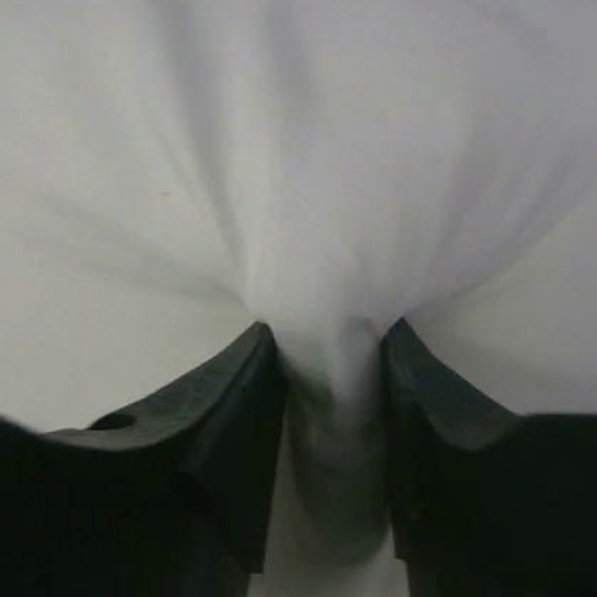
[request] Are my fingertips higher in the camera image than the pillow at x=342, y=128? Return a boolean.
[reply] False
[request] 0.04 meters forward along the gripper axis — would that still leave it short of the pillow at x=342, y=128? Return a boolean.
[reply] True
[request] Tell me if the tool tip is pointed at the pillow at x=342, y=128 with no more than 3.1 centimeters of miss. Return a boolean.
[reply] True
